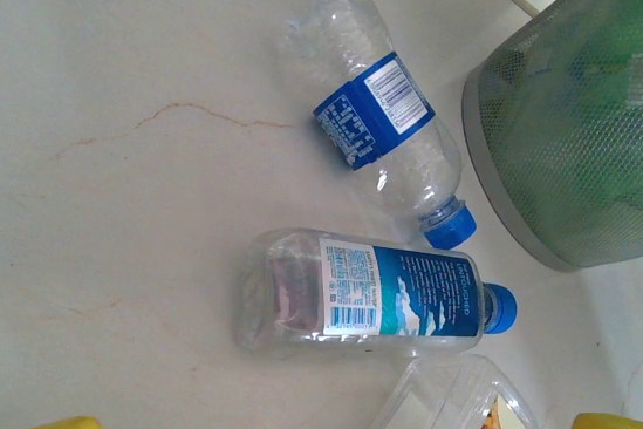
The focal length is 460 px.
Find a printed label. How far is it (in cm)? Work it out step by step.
Pixel: (378, 109)
Endpoints: (333, 140), (415, 85)
Size in pixels = √((415 - 333)² + (140 - 85)²) = 99 px
Actual size ≈ 5.2 cm
Depth = focal length × actual size / size in pixels = 460 × 5.2 / 99 = 24.2 cm
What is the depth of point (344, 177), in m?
0.280
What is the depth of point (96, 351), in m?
0.176
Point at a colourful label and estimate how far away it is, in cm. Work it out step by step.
Pixel: (381, 291)
Endpoints: (399, 334), (400, 249)
Size in pixels = √((400 - 399)² + (334 - 249)²) = 85 px
Actual size ≈ 3.9 cm
Depth = focal length × actual size / size in pixels = 460 × 3.9 / 85 = 21.1 cm
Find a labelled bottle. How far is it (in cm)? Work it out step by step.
Pixel: (342, 66)
Endpoints: (338, 146), (423, 97)
Size in pixels = √((423 - 338)² + (146 - 97)²) = 98 px
Actual size ≈ 5.3 cm
Depth = focal length × actual size / size in pixels = 460 × 5.3 / 98 = 24.9 cm
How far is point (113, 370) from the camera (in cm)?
17.7
